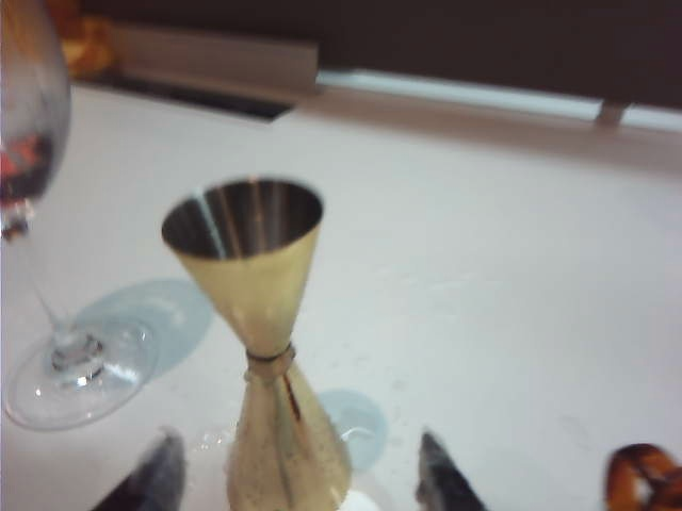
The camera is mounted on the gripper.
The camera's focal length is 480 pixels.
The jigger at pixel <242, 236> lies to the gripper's left.
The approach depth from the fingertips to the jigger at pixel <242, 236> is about 6 cm.
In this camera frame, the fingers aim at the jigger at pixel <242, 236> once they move up.
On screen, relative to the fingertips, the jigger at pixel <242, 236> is higher.
